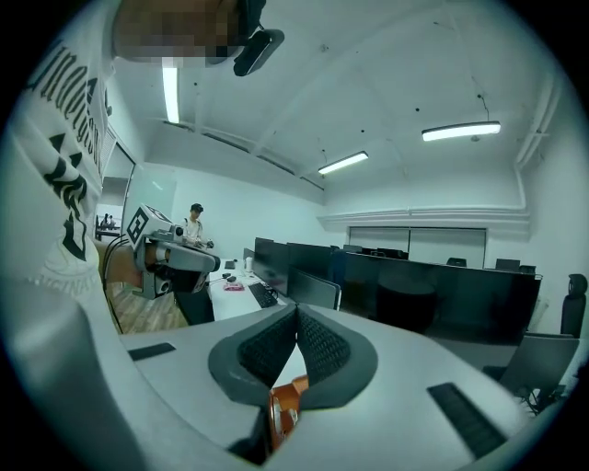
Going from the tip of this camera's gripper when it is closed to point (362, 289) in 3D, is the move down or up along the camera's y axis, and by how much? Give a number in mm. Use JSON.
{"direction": "down", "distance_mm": 128}

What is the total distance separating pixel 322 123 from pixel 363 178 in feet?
6.98

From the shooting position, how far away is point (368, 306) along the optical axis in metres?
0.41

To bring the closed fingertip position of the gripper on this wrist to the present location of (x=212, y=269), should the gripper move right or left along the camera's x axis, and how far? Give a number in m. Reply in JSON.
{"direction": "left", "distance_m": 0.129}

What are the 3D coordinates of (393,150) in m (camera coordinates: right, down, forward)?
(2.035, -1.811, 2.292)

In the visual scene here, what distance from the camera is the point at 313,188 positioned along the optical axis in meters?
4.68

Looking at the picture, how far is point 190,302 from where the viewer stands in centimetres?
60.0

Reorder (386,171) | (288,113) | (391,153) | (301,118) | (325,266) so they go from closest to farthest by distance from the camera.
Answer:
(325,266) < (288,113) < (301,118) < (391,153) < (386,171)

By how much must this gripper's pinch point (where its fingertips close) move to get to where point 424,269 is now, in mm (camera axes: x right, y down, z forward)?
(353, 38, 184)

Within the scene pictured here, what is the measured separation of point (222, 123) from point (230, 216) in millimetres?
2175

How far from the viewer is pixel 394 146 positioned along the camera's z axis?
2.22 meters

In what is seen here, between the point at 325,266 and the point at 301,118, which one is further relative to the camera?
the point at 301,118

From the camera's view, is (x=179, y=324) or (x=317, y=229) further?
(x=317, y=229)

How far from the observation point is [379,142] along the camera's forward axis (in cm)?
232.5

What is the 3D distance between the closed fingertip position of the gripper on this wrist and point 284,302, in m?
1.05

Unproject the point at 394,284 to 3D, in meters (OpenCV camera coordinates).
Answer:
(0.291, 0.145, 0.352)

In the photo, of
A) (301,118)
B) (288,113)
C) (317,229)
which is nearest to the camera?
(288,113)

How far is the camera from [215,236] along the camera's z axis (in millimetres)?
2804

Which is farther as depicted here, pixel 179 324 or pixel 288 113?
pixel 288 113

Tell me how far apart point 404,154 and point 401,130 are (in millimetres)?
700

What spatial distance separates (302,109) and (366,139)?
4.753ft

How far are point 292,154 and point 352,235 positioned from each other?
9.990ft

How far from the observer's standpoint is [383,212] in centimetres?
291.4

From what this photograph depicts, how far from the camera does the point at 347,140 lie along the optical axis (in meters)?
2.59

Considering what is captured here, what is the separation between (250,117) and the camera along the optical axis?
88.30 inches

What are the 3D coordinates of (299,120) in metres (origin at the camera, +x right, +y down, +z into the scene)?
(0.055, -2.296, 2.263)

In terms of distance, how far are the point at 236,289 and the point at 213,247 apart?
2.07 meters
